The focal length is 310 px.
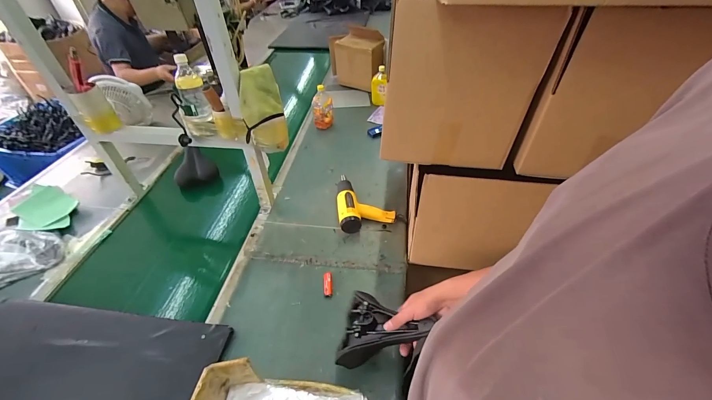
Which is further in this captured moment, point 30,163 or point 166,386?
point 30,163

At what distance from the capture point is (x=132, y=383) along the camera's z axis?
730mm

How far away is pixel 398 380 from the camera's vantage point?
711mm

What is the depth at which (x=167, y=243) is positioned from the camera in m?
1.346

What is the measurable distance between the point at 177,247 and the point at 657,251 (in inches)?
61.10

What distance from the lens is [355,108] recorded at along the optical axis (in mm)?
1641

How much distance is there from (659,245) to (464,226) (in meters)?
0.625

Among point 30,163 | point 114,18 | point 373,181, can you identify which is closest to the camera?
point 373,181

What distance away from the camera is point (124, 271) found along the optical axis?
4.094 ft

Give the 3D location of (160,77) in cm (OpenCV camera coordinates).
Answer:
(-103.5, -65.1, 161.8)

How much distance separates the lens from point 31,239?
0.984m

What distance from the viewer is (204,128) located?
895 mm

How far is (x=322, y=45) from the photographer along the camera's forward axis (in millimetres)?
2312

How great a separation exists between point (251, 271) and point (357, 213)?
1.230 ft

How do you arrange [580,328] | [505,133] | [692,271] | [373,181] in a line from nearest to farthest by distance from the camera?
1. [692,271]
2. [580,328]
3. [505,133]
4. [373,181]

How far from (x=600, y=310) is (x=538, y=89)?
1.889 ft

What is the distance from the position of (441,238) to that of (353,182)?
0.476m

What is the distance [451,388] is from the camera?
30.8 centimetres

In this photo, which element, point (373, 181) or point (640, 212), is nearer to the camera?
point (640, 212)

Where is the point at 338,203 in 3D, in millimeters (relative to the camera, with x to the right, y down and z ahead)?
(-62, 13, 1057)

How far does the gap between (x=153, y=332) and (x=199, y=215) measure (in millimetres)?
712

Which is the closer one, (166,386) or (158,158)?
(166,386)

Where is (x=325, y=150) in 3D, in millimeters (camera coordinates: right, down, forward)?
(-137, -218, 1354)
